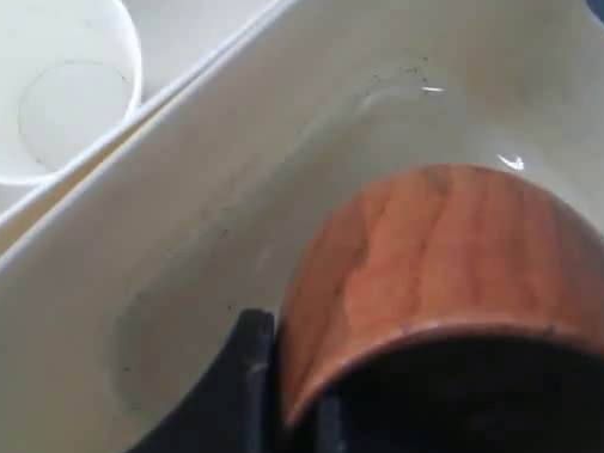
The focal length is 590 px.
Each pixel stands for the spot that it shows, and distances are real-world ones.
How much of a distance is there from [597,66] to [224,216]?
15.8cm

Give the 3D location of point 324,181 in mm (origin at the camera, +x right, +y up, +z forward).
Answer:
(10, 21, 270)

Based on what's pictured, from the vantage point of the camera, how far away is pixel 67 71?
263 millimetres

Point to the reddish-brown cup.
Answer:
[457, 257]

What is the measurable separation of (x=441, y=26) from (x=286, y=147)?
0.269ft

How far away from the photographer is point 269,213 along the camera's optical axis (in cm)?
26.7

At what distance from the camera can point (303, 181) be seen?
26.8 cm

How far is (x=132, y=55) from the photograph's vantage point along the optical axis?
205mm

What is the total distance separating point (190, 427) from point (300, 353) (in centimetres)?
2.0

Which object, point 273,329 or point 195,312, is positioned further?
point 195,312

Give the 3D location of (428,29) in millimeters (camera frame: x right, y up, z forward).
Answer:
(49, 77, 228)

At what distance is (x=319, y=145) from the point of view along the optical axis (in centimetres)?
26.9

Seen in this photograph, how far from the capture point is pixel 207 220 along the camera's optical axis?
0.26 meters

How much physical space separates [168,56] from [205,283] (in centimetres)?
10.6

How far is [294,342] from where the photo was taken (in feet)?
0.30

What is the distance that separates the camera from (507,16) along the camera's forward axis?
21.3 cm

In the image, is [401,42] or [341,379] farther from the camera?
[401,42]

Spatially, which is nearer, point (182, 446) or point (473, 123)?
point (182, 446)
